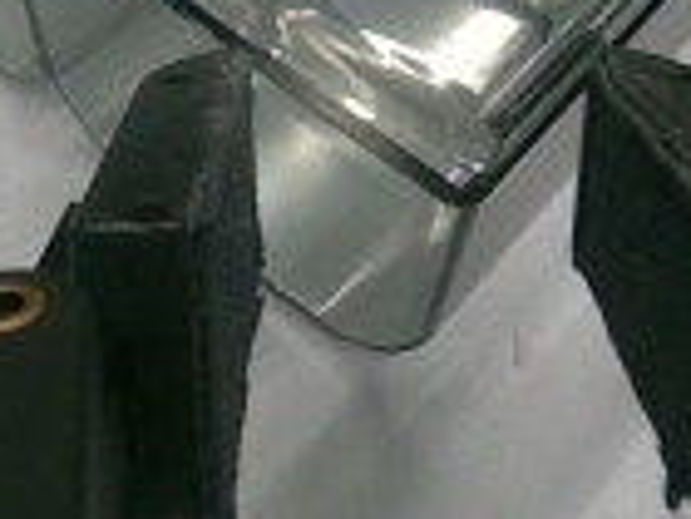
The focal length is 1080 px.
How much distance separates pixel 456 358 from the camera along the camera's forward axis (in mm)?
137

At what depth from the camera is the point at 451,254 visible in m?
0.105

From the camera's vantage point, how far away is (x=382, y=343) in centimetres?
13.1

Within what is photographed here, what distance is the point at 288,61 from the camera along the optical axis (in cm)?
9.1

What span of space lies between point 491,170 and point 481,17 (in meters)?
0.074

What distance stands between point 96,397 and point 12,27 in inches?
3.89

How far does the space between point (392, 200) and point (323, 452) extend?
40mm

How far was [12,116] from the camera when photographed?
0.486 feet

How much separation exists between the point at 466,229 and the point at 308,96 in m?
0.021

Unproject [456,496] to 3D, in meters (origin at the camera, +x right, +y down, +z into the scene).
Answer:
(0.013, 0.028, 0.128)

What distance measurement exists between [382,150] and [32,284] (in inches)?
1.33

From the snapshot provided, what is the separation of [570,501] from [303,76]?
6.6 cm

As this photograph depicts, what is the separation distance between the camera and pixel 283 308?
0.449ft

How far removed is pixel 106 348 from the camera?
0.255 feet

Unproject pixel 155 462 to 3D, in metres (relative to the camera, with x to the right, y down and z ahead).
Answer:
(-0.014, 0.015, 0.082)

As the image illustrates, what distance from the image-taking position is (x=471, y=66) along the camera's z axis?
6.19 inches

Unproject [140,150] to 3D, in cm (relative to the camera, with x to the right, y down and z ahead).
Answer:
(-1.7, -0.9, 8.7)

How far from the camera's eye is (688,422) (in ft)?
0.279
